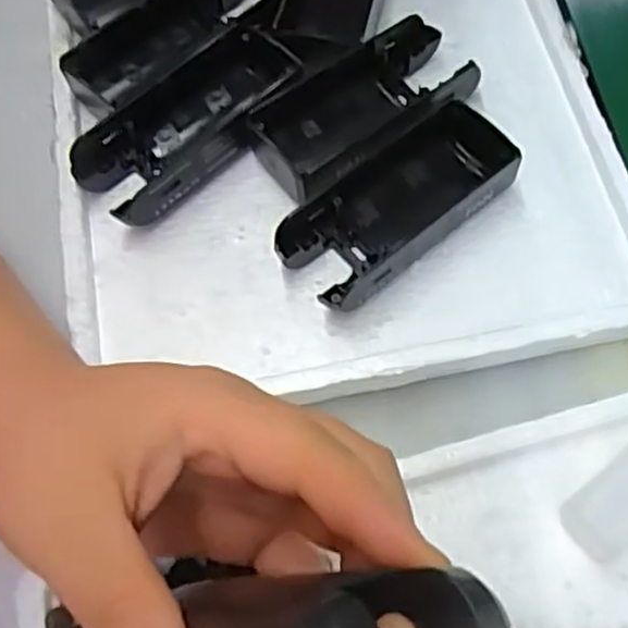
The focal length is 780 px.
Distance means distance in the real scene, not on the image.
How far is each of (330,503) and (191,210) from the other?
202mm

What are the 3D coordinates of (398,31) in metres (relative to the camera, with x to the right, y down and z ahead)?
(0.041, -0.136, 0.371)

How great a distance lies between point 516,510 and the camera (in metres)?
0.30

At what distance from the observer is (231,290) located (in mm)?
346

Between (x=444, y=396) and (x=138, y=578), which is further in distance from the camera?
(x=444, y=396)

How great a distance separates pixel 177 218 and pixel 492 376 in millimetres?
157

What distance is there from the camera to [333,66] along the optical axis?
365 mm

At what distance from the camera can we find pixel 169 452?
0.20 meters

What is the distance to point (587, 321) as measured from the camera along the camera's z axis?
319 millimetres

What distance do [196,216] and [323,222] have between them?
0.202 feet

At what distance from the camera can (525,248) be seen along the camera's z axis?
0.35 m

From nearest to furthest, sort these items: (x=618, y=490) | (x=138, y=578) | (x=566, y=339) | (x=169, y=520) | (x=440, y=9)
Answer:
(x=138, y=578) < (x=169, y=520) < (x=618, y=490) < (x=566, y=339) < (x=440, y=9)

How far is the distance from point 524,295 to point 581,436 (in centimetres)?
6.6

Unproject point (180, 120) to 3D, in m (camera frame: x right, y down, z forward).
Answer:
(-0.064, -0.093, 0.380)

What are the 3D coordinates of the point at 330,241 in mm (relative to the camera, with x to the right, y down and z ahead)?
(7, -32, 341)

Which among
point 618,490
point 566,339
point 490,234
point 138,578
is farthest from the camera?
point 490,234

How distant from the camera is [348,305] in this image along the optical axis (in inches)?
12.54

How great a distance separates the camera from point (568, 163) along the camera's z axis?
0.36 meters

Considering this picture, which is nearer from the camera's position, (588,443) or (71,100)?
(588,443)

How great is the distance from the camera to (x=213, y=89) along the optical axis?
38.3 centimetres

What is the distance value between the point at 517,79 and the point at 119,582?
0.30 m

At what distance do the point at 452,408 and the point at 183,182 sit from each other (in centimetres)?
15.4
